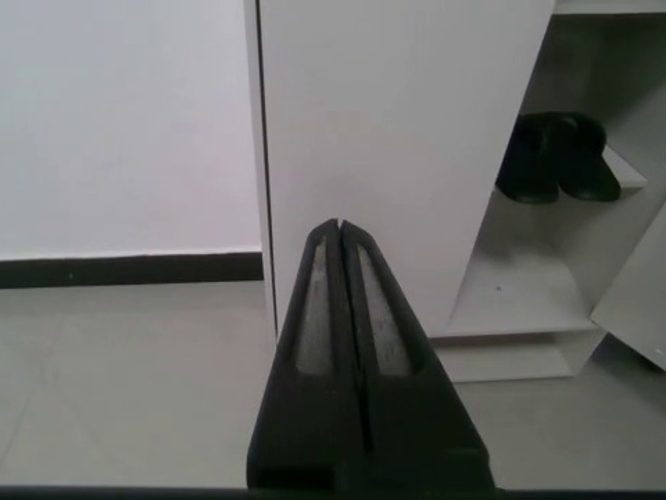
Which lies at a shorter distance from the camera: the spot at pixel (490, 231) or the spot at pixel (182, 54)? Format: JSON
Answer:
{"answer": "spot at pixel (182, 54)"}
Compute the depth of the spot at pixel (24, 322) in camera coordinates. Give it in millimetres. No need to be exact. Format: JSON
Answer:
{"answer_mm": 576}
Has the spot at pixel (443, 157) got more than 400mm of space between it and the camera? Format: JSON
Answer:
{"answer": false}
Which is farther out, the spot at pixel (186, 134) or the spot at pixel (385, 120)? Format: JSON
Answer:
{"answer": "spot at pixel (186, 134)"}
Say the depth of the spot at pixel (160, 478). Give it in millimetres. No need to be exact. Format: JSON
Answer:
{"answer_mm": 456}
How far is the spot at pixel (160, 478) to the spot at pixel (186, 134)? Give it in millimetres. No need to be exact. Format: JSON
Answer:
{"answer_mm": 378}
